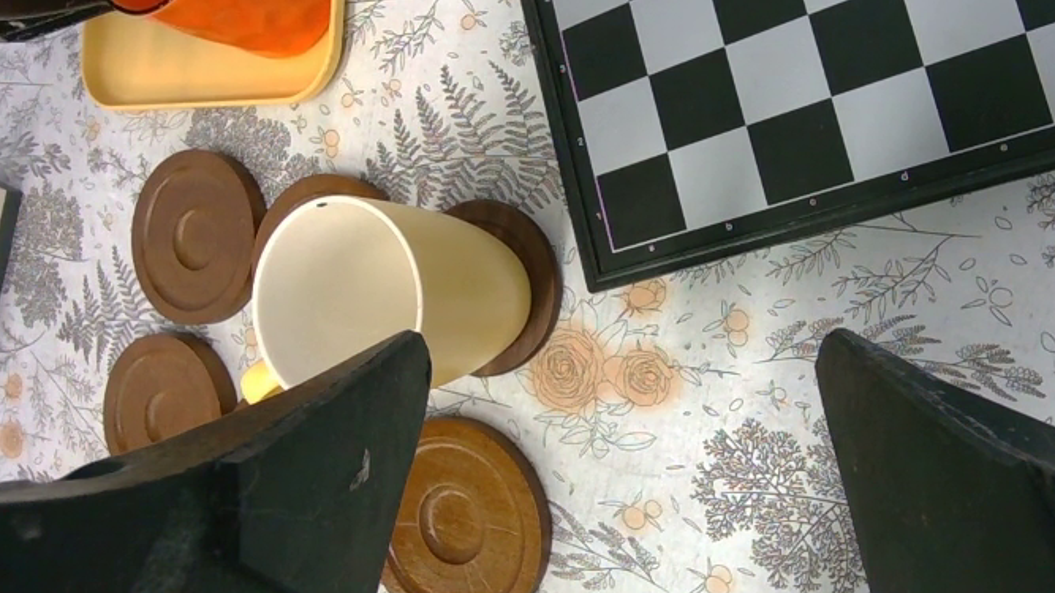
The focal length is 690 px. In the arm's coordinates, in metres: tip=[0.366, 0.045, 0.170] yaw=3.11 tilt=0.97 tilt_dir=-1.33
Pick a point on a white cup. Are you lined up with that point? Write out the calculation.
White cup: pixel (375, 269)
Spot straight below the gripper: (765, 316)
Error right in the image ≈ -0.159 m
Error up in the image ≈ 0.022 m
Image right, in the arm's axes = (cos(yaw), sin(yaw)) = (cos(3.11), sin(3.11)) = (-1.000, 0.032)
Image up, in the arm's axes = (-sin(yaw), cos(yaw)) = (-0.032, -1.000)
Move = error right × image right + error up × image up = -0.159 × (-1.000, 0.032) + 0.022 × (-0.032, -1.000) = (0.158, -0.027) m
Target = tip + move = (0.366, 0.045) + (0.158, -0.027) = (0.524, 0.018) m
Distance to move = √(0.158² + (-0.027)²) = 0.160 m
Lined up (within 0.02 m)? 0.160 ≥ 0.02, so no
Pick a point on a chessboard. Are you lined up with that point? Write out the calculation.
Chessboard: pixel (840, 46)
Spot straight below the gripper: (765, 316)
Error right in the image ≈ 0.037 m
Error up in the image ≈ 0.108 m
Image right, in the arm's axes = (cos(yaw), sin(yaw)) = (cos(3.11), sin(3.11)) = (-1.000, 0.032)
Image up, in the arm's axes = (-sin(yaw), cos(yaw)) = (-0.032, -1.000)
Move = error right × image right + error up × image up = 0.037 × (-1.000, 0.032) + 0.108 × (-0.032, -1.000) = (-0.040, -0.107) m
Target = tip + move = (0.366, 0.045) + (-0.040, -0.107) = (0.326, -0.062) m
Distance to move = √((-0.040)² + (-0.107)²) = 0.114 m
Lined up (within 0.02 m)? 0.114 ≥ 0.02, so no
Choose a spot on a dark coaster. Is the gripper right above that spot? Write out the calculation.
Dark coaster: pixel (198, 206)
Spot straight below the gripper: (765, 316)
Error right in the image ≈ -0.346 m
Error up in the image ≈ 0.066 m
Image right, in the arm's axes = (cos(yaw), sin(yaw)) = (cos(3.11), sin(3.11)) = (-1.000, 0.032)
Image up, in the arm's axes = (-sin(yaw), cos(yaw)) = (-0.032, -1.000)
Move = error right × image right + error up × image up = -0.346 × (-1.000, 0.032) + 0.066 × (-0.032, -1.000) = (0.344, -0.077) m
Target = tip + move = (0.366, 0.045) + (0.344, -0.077) = (0.710, -0.032) m
Distance to move = √(0.344² + (-0.077)²) = 0.353 m
Lined up (within 0.02 m)? 0.353 ≥ 0.02, so no
